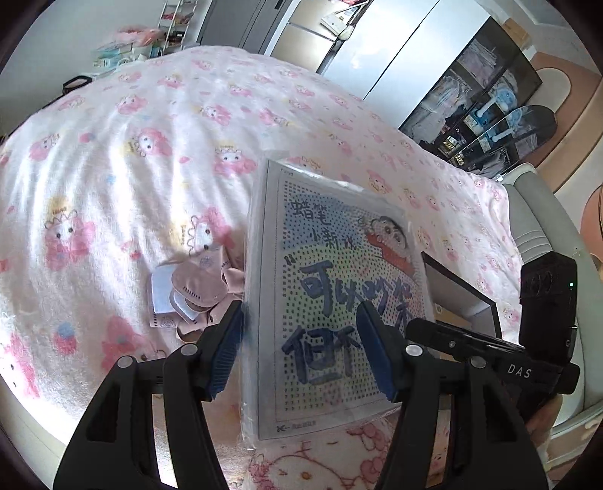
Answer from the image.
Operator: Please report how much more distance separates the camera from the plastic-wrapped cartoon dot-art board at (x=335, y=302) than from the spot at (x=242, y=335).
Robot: About 2.8cm.
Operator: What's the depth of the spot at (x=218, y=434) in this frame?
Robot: About 15.9cm.
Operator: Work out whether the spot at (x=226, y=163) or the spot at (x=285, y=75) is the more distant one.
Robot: The spot at (x=285, y=75).
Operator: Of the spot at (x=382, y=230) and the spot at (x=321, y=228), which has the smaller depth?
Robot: The spot at (x=321, y=228).
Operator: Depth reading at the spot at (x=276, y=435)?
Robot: About 7.8cm.
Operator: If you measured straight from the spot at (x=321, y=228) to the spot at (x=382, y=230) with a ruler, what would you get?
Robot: About 6.2cm.
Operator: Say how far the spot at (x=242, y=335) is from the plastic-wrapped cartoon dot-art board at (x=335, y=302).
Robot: About 5.4cm.
